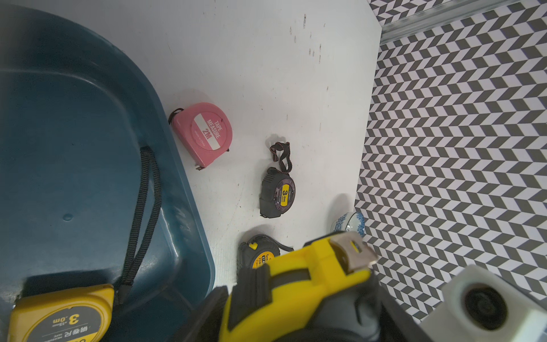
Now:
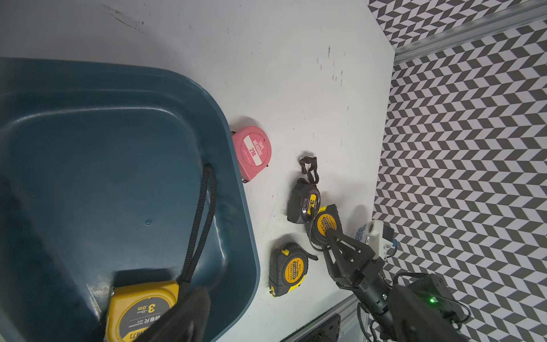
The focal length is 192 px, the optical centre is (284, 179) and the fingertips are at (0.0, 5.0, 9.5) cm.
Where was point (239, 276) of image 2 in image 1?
[193, 275]
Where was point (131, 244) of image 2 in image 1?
[45, 245]
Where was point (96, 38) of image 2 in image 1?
out of view
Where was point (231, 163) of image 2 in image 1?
[167, 145]
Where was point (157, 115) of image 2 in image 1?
[69, 83]
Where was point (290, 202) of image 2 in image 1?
[260, 193]
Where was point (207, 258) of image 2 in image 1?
[155, 256]
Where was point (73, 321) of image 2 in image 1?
out of view
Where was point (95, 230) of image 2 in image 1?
out of view
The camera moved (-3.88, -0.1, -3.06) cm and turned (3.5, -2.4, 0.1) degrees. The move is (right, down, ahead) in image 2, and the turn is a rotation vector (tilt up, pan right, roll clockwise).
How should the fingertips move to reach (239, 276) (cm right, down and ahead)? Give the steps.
Match in image 1: (193, 275)
Lens distortion: small
With the camera's turn undone = (193, 275) rotated by (-3.5, 2.4, -0.1) degrees = (200, 288)
Disparity in x = 200 − 239 = -39 px
Pixels from centre = 200 − 284 = -84 px
Depth = (focal length × move right − pixels from centre × move ahead) ÷ disparity = (192 × (-3.88) − (-84) × (-3.06)) ÷ (-39) = (-744.96 − 257.04) ÷ (-39) = -1002 ÷ (-39) = 25.7 cm
Right of the camera ≈ -6.2 cm
Down from the camera ≈ 12.1 cm
Offset = (right, down, depth) − fingertips = (-6.2, 12.1, 25.7) − (0.0, 5.0, 9.5) = (-6.2, 7.1, 16.2) cm
Between the fingers? no
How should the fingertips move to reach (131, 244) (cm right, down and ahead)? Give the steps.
Match in image 1: (45, 245)
Lens distortion: small
With the camera's turn undone = (45, 245) rotated by (-3.5, 2.4, -0.1) degrees = (60, 255)
Disparity in x = 60 − 131 = -71 px
Pixels from centre = 60 − 284 = -224 px
Depth = (focal length × move right − pixels from centre × move ahead) ÷ disparity = (192 × (-3.88) − (-224) × (-3.06)) ÷ (-71) = (-744.96 − 685.44) ÷ (-71) = -1430.4 ÷ (-71) = 20.1 cm
Right of the camera ≈ -16.2 cm
Down from the camera ≈ 6.4 cm
Offset = (right, down, depth) − fingertips = (-16.2, 6.4, 20.1) − (0.0, 5.0, 9.5) = (-16.2, 1.4, 10.6) cm
Between the fingers? no
